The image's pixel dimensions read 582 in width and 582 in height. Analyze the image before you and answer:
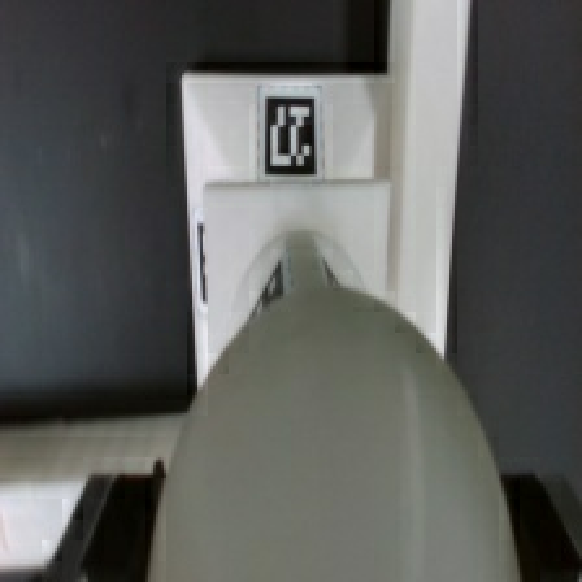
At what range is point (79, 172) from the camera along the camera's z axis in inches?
7.03

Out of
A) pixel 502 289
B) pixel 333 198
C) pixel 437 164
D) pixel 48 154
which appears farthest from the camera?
pixel 502 289

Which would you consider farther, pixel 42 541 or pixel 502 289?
pixel 502 289

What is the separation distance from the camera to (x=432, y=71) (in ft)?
0.490

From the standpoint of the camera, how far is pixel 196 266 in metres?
0.180

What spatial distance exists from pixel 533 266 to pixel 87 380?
0.709ft

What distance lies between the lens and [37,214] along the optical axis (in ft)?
0.592

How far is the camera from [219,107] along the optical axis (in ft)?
0.539

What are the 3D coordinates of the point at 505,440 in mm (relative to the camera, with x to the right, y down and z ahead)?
(110, 45, 216)

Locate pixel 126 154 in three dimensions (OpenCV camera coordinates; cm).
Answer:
(-7.3, -3.2, 17.9)

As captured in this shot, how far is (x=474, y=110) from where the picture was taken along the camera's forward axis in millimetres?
184

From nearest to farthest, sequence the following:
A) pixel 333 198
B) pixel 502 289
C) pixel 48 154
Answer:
pixel 333 198 < pixel 48 154 < pixel 502 289

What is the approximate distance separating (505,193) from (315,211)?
0.115 meters

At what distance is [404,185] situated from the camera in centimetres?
15.8

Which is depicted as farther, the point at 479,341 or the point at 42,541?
the point at 479,341

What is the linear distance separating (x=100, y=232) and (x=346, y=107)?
0.370 ft

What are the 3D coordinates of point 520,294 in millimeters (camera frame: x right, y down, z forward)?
(110, 2, 202)

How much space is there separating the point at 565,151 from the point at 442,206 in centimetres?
7.7

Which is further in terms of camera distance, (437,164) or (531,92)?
(531,92)

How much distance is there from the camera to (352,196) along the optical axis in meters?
0.123

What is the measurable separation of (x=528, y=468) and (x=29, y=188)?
255mm

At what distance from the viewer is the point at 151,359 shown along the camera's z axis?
0.196 meters

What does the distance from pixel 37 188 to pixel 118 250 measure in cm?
3.6
